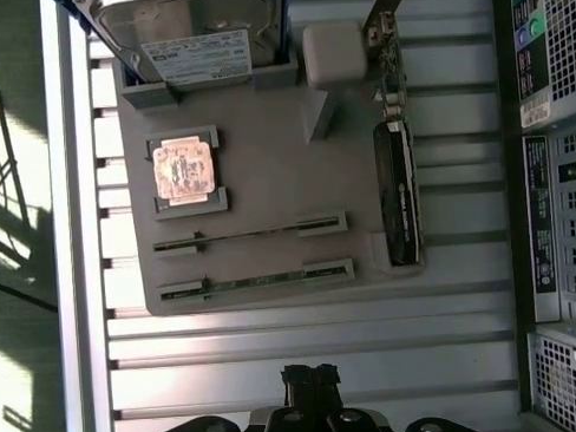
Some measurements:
Operator: If the camera moved only as far as the hard drive is away, would it still fall short of the copper-topped processor chip located at column 187, row 168?
Robot: Yes
Operator: Suppose the copper-topped processor chip located at column 187, row 168 is dragged straight away from the upright dark expansion card located at column 398, row 191. Which way does it move in the camera's view, right or left?
Robot: Left
Operator: If the copper-topped processor chip located at column 187, row 168 and the upright dark expansion card located at column 398, row 191 traded places, would the upright dark expansion card located at column 398, row 191 then be on the left or right of the copper-topped processor chip located at column 187, row 168 in the photo?
Robot: Left
Operator: Moving the copper-topped processor chip located at column 187, row 168 and the hard drive only sideways so that one eclipses the other as seen from the camera, which does the eclipsing, the hard drive or the copper-topped processor chip located at column 187, row 168?
Robot: The hard drive
Operator: Which side of the hard drive would you tap to send it away from the middle of the picture, left or right?
Robot: Right
